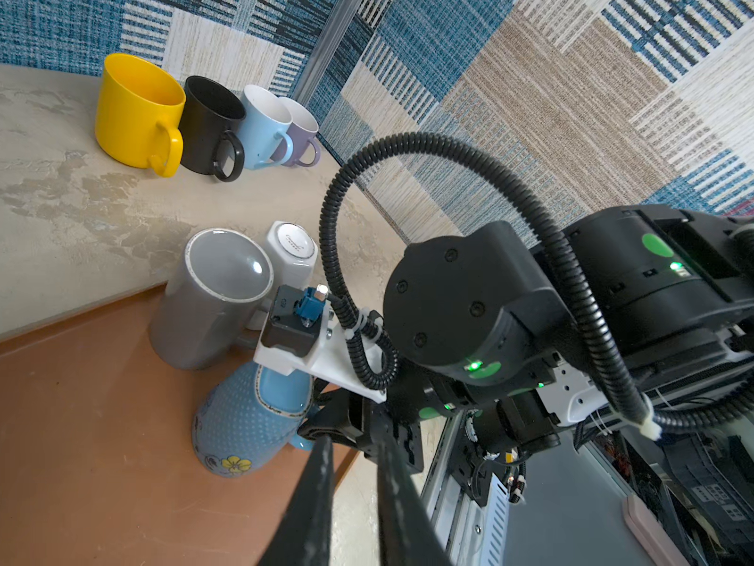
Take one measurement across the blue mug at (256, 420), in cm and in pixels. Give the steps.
True size ≈ 6.8 cm
Endpoints: (222, 381), (280, 448)
Apparent size = √((280 - 222)² + (448 - 381)²) = 89 px
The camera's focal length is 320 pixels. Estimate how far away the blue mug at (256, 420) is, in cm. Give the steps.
Distance = focal length · true size / apparent size = 320 · 6.8 / 89 = 24.4 cm
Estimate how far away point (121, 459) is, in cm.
24.8
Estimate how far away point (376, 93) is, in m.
0.750
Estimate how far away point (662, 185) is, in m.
0.545
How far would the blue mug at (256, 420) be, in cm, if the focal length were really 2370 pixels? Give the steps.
Distance = focal length · true size / apparent size = 2370 · 6.8 / 89 = 181.1 cm
